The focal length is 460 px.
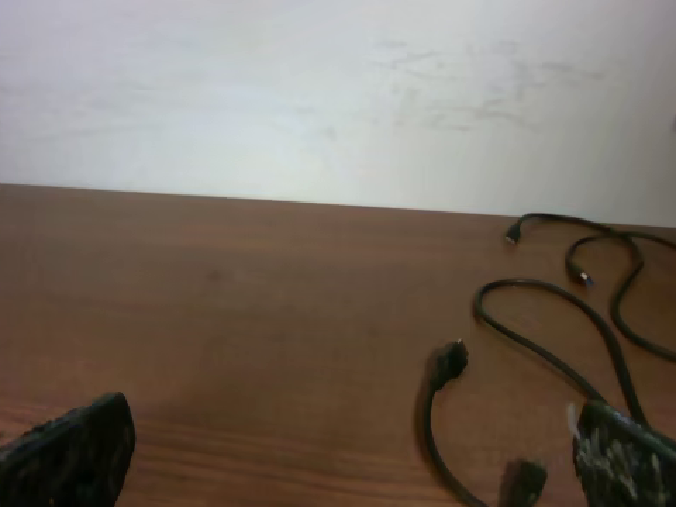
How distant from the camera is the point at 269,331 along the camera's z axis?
0.394m

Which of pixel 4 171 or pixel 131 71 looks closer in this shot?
pixel 131 71

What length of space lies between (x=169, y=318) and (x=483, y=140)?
0.420 m

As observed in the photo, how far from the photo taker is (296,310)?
42.1 cm

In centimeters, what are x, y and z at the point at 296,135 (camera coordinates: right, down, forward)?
(-5.3, -15.4, 60.0)

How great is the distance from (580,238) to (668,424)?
29.3 cm

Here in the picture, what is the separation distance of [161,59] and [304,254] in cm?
31.1

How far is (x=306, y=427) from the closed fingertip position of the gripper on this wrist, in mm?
228

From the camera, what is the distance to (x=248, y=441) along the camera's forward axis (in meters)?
0.297

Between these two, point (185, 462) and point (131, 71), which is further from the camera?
point (131, 71)

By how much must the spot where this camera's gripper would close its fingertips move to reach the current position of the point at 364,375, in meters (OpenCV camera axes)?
(0.016, 0.058, 0.255)

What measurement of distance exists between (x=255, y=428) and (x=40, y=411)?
14.9 centimetres

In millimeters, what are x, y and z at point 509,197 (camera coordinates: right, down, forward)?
(229, -74, 601)

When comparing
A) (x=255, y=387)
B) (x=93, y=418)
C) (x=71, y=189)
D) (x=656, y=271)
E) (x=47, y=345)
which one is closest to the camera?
(x=93, y=418)

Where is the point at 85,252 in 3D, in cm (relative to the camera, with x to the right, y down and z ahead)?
(-27.6, -0.1, 51.1)

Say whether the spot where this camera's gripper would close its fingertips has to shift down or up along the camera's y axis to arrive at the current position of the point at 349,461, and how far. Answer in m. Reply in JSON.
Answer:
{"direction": "down", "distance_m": 0.095}

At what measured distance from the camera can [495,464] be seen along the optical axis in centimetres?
28.1

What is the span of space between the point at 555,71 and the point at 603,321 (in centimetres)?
29.9

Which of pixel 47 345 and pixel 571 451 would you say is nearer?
pixel 571 451

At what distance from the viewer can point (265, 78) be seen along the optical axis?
1.874 feet

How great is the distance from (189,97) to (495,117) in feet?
1.274

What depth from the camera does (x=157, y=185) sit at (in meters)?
0.663

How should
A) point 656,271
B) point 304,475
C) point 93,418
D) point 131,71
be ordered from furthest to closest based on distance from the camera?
point 131,71
point 656,271
point 304,475
point 93,418

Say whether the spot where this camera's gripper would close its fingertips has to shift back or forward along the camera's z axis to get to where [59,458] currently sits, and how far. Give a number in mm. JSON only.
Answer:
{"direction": "back", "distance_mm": 21}

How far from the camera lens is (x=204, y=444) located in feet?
0.969

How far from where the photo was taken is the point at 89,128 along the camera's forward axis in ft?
2.087

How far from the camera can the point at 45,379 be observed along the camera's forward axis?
0.344 metres
